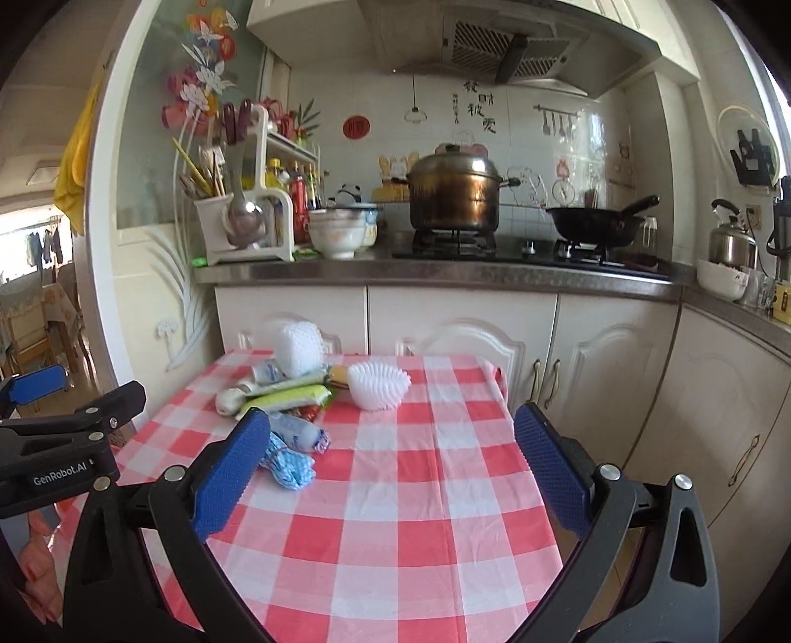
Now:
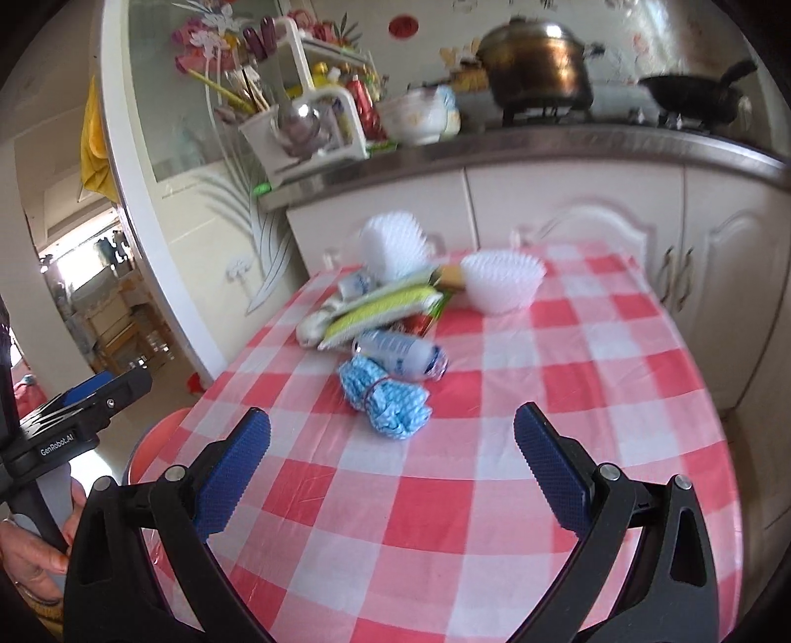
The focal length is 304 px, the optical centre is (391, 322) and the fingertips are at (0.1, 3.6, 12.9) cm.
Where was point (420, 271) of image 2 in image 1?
[317, 371]
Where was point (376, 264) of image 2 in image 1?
[284, 360]
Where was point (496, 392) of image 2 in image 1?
[362, 466]
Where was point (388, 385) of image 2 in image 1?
[287, 452]
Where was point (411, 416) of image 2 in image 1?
[301, 475]
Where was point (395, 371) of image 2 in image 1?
[292, 443]
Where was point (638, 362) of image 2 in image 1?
[476, 451]
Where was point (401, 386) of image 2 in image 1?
[296, 454]
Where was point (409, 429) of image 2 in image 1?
[300, 483]
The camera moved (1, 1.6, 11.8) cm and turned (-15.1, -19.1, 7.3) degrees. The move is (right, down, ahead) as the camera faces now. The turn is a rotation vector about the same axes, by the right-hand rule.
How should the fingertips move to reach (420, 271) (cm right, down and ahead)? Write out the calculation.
In image 1: (317, 371)
Lens distortion: too large to triangulate
Depth by eye ~ 34.3 cm
Right of the camera = (x - centre x) * depth / focal length = (420 - 391) * 34.3 / 304 = 3.3 cm
Down from the camera = (y - centre y) * depth / focal length = (271 - 322) * 34.3 / 304 = -5.8 cm
Offset = (right, down, depth) - fingertips = (3.3, -5.8, 34.3) - (0.1, 3.6, 12.9) = (3.2, -9.4, 21.4) cm
Between the fingers? no
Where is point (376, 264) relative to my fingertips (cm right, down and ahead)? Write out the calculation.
In image 1: (284, 360)
Lens distortion: too large to triangulate
Depth by eye ~ 36.5 cm
Right of the camera = (x - centre x) * depth / focal length = (376 - 391) * 36.5 / 304 = -1.8 cm
Down from the camera = (y - centre y) * depth / focal length = (264 - 322) * 36.5 / 304 = -7.0 cm
Offset = (right, down, depth) - fingertips = (-1.8, -7.0, 36.5) - (0.1, 3.6, 12.9) = (-1.9, -10.6, 23.6) cm
Between the fingers? no
